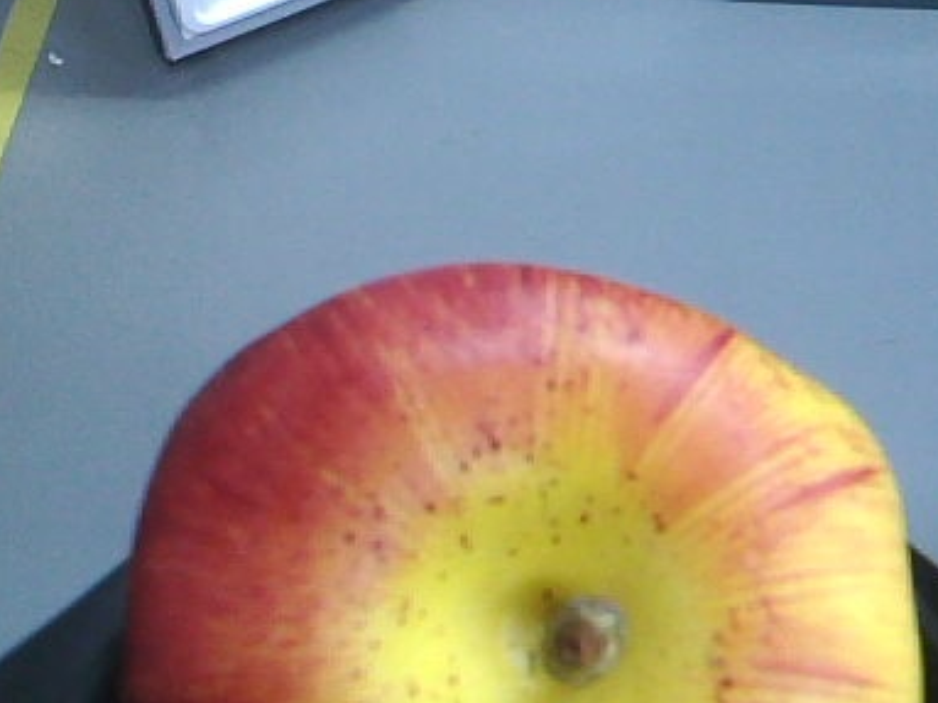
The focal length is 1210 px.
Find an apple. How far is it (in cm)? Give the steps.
Location: (522, 645)
Edges: (131, 602), (912, 602)
Size in pixels = 912 - 131 = 781 px
Actual size ≈ 6.3 cm
Distance from the camera = focal length × actual size / size in pixels = 1210 × 6.3 / 781 = 9.8 cm
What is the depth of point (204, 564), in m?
0.096
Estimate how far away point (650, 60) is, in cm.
153.0
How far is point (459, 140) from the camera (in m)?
1.444
